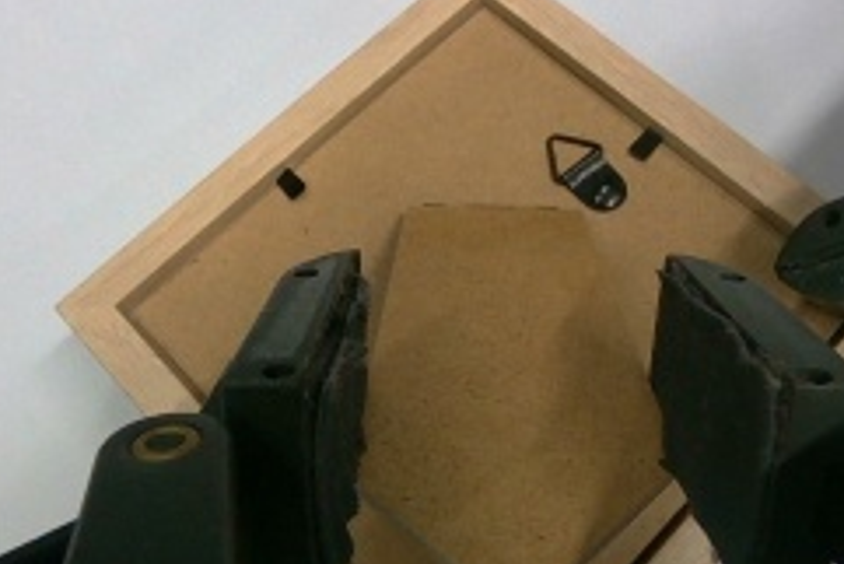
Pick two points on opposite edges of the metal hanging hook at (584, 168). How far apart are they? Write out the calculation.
Physical span ≈ 2.0 cm
Edges: (547, 139), (624, 199)
Span in the image = √((624 - 547)² + (199 - 139)²) = 98 px
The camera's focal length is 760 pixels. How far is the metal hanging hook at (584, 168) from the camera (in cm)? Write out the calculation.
Depth = focal length × physical span / span in the image = 760 × 2.0 / 98 = 15.5 cm
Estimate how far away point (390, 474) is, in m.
0.094
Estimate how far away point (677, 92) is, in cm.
15.5
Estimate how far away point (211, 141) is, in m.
0.195
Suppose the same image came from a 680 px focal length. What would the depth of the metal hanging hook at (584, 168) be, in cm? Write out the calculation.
Depth = focal length × physical span / span in the image = 680 × 2.0 / 98 = 13.9 cm
